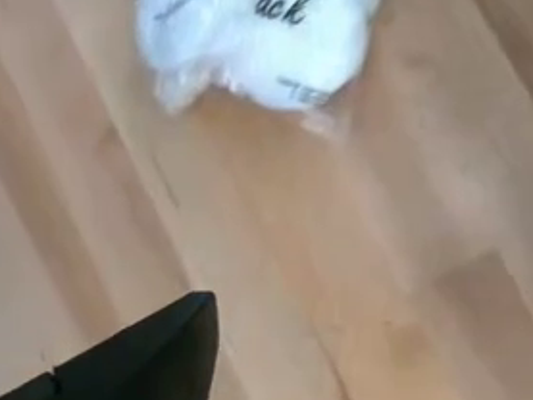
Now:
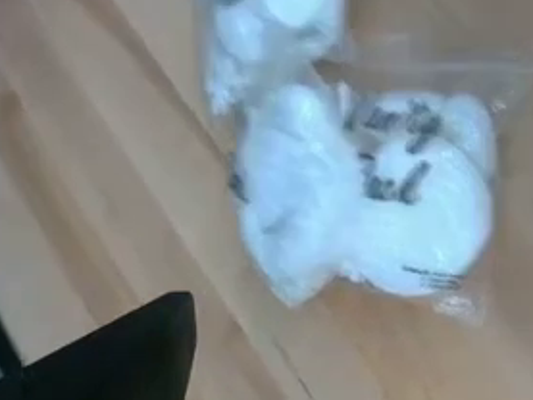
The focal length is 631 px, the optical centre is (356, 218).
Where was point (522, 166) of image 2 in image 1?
[400, 14]
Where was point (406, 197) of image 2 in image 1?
[293, 17]
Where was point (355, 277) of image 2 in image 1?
[233, 88]
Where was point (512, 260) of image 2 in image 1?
[376, 97]
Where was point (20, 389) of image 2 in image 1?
on the gripper
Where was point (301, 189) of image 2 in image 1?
out of view
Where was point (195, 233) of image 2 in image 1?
[87, 36]
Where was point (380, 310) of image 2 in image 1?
[252, 128]
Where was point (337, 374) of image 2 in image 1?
[203, 183]
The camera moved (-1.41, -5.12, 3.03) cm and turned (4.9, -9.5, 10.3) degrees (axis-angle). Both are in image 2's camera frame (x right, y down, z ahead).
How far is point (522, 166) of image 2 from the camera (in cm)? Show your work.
In image 1: (400, 14)
Lens distortion: small
With the camera's turn undone = (400, 14) rotated by (-4.9, 9.5, -10.3) degrees = (472, 55)
Parallax in y = 55 - 166 = -111 px
Pixels from centre = 55 - 218 = -163 px
Depth = (focal length · move down - pixels from centre · move ahead) / parallax = (631 · (-5.12) - (-163) · 3.03) / (-111) = (-3230.72 - (-493.89)) / (-111) = -2736.83 / (-111) = 24.7 cm
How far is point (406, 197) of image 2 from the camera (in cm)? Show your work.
In image 1: (293, 17)
Lens distortion: small
With the camera's turn undone = (293, 17) rotated by (-4.9, 9.5, -10.3) degrees = (368, 81)
Parallax in y = 81 - 197 = -116 px
Pixels from centre = 81 - 218 = -137 px
Depth = (focal length · move down - pixels from centre · move ahead) / parallax = (631 · (-5.12) - (-137) · 3.03) / (-116) = (-3230.72 - (-415.11)) / (-116) = -2815.61 / (-116) = 24.3 cm
